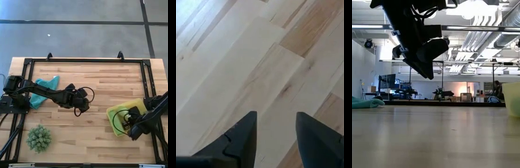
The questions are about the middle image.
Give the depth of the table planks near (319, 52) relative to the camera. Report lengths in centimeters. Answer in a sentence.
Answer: The camera sees the table planks near (319, 52) at a depth of 21.0 centimeters.
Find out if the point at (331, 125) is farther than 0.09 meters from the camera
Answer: Yep.
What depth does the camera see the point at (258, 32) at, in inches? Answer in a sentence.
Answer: The point at (258, 32) lies at roughly 9.4 inches from the camera.
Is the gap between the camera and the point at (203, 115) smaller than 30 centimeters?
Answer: Yep.
